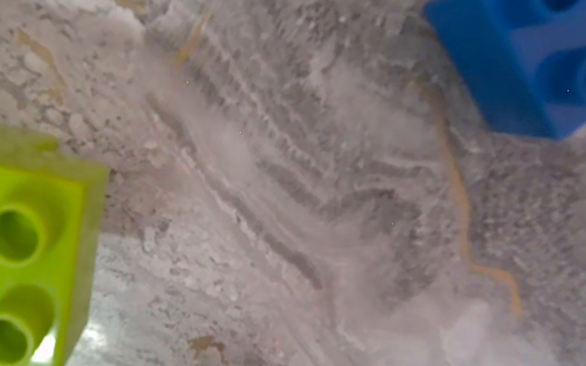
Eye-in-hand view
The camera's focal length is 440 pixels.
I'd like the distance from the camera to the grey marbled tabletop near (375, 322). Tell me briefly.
117mm from the camera.
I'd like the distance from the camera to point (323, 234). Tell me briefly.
110mm from the camera.
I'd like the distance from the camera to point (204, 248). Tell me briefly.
104mm from the camera.
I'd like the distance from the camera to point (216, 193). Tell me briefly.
103mm from the camera.
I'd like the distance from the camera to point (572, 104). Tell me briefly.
94mm from the camera.
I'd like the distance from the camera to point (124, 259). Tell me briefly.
100mm from the camera.
